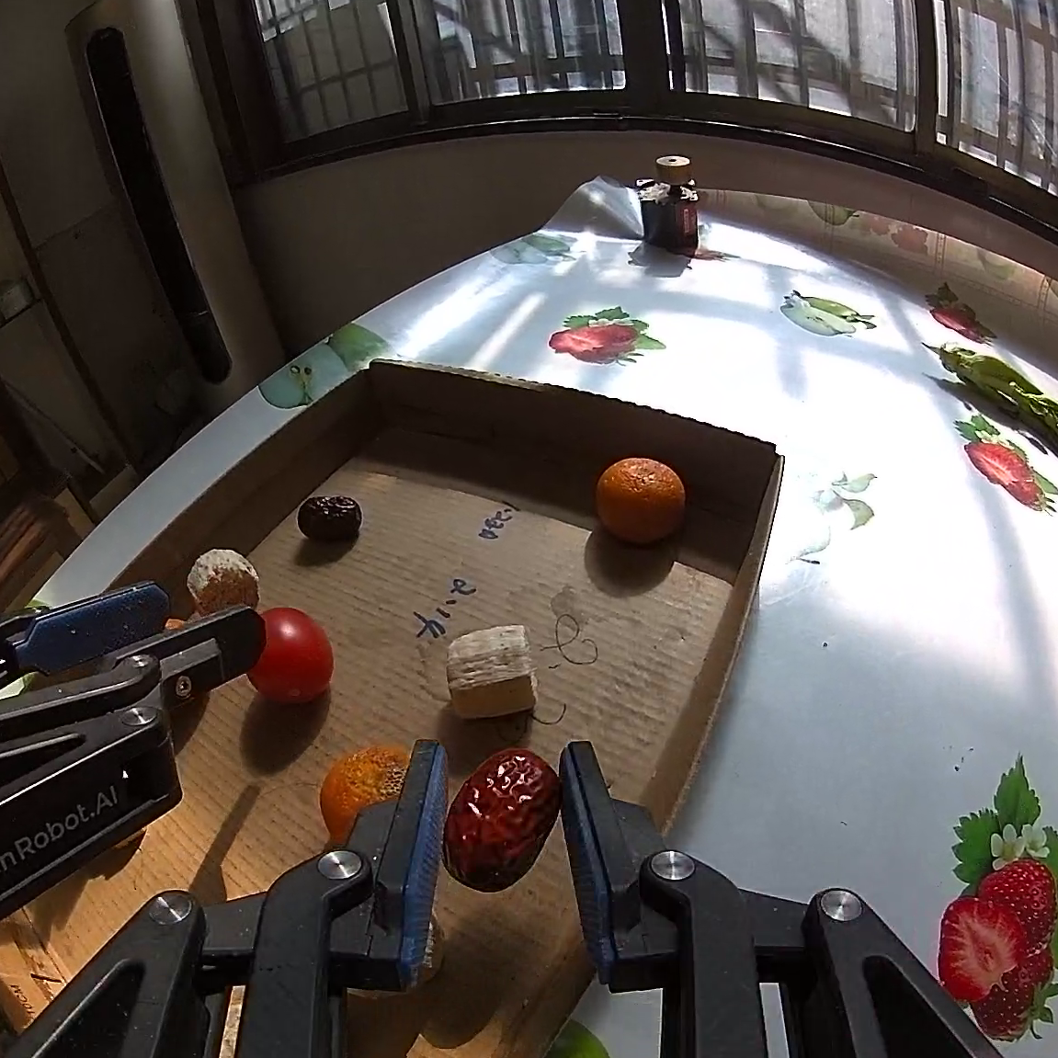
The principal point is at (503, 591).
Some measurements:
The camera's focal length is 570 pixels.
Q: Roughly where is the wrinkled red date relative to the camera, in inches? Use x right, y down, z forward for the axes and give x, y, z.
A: (0.0, 1.5, 4.0)
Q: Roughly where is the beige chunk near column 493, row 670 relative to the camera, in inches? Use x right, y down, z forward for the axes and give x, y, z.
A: (0.0, 0.7, 6.1)
